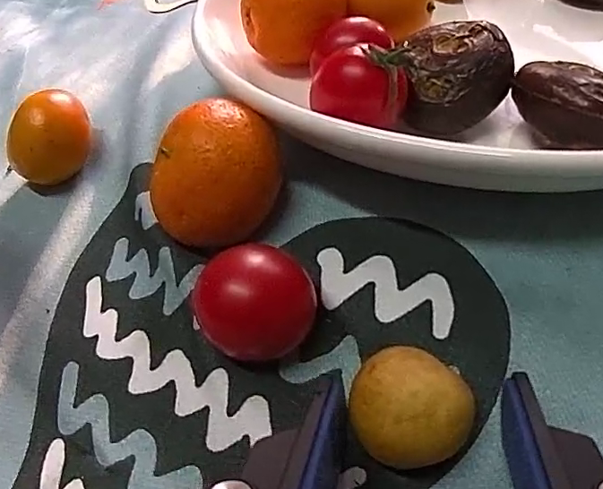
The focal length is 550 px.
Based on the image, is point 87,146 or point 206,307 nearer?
point 206,307

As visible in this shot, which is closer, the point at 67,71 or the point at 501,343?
the point at 501,343

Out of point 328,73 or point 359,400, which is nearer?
point 359,400

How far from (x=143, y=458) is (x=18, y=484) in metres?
0.04

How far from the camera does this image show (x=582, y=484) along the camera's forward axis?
0.245 ft

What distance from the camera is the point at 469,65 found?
161mm

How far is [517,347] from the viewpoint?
13.2 cm

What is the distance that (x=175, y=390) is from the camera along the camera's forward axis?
14.6 centimetres

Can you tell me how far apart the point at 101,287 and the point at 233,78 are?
0.08 m

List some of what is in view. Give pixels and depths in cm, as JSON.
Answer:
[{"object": "big orange", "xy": [215, 173], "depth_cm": 15.0}, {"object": "little yellow fruit", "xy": [412, 406], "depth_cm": 10.8}, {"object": "red tomato", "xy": [253, 300], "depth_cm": 13.1}]

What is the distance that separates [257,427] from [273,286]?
36 millimetres

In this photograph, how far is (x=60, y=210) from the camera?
204 millimetres

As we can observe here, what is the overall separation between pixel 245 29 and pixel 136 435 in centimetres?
15.8

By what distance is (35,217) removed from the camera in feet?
0.67

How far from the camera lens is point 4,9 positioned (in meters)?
0.37

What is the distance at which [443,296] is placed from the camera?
143 mm

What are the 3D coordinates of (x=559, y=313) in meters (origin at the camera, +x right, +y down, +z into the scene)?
(0.069, 0.019, 0.136)

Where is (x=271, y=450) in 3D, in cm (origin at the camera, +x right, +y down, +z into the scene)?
(-0.7, 3.8, 9.7)
